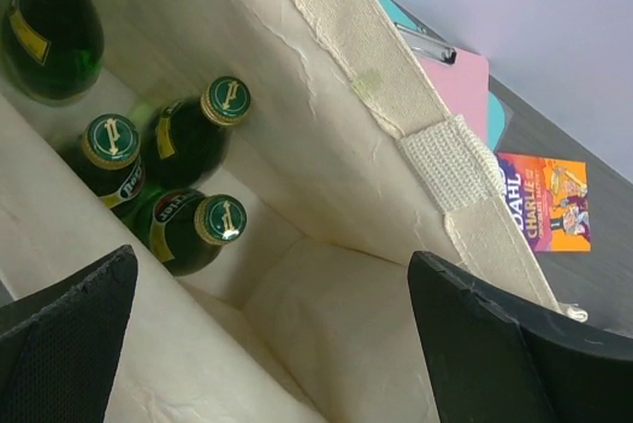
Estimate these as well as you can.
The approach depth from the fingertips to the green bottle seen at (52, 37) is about 0.190 m.
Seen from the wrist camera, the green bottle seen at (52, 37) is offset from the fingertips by 0.145 m to the left.
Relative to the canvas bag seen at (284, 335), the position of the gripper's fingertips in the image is higher.
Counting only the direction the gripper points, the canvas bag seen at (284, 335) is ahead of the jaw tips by 0.070 m.
